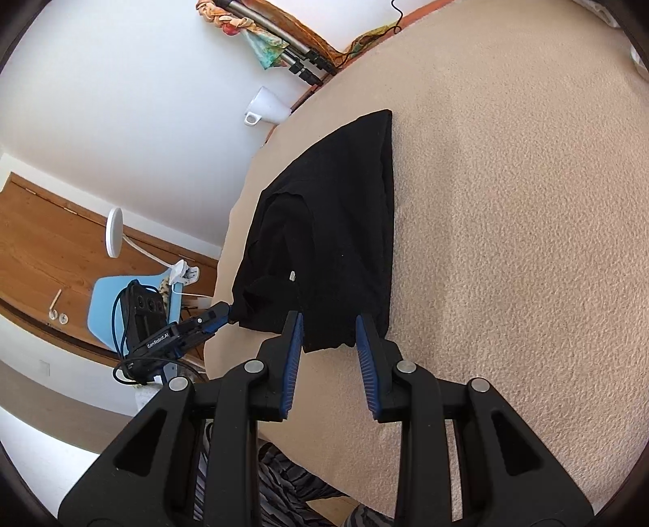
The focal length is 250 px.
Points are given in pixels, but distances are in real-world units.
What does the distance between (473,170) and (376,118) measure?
118 mm

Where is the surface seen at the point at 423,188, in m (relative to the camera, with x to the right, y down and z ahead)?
(0.067, -0.045, 0.156)

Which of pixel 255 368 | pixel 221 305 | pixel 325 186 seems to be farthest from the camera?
pixel 221 305

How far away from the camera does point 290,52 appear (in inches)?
14.54

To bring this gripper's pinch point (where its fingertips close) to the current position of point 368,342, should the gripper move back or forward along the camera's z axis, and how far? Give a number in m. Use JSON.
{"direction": "back", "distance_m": 0.037}

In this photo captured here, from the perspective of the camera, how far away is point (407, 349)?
125 millimetres

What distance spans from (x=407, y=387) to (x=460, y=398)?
2.0cm

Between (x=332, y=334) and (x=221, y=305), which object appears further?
(x=221, y=305)

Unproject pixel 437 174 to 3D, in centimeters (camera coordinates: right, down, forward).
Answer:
(7.5, -5.4, 15.0)

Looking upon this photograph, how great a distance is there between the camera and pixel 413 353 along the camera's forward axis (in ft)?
0.398

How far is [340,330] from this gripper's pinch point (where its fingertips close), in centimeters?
3.2

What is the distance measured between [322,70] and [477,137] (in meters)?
0.434

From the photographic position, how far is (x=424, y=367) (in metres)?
0.112

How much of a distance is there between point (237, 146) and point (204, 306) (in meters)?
0.564

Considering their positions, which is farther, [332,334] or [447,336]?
[332,334]

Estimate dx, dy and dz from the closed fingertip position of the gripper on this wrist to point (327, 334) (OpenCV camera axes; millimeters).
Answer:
(0, 17, 34)

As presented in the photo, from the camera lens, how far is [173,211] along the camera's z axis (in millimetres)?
1225

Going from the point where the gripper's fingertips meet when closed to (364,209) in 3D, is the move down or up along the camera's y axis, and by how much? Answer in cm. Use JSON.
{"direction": "up", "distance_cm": 7.0}

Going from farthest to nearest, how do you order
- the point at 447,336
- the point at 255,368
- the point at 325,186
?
the point at 325,186, the point at 447,336, the point at 255,368

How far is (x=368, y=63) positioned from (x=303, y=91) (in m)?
0.277

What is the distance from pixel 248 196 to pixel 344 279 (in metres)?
0.397

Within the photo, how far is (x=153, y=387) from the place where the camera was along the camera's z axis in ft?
0.758

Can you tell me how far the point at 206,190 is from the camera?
100.8 cm

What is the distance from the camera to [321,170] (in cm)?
21.3

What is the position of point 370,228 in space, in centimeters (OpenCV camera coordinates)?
(3.1, -1.8, 16.7)

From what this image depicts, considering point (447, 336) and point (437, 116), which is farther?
point (437, 116)

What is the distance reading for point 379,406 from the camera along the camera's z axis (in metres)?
0.065
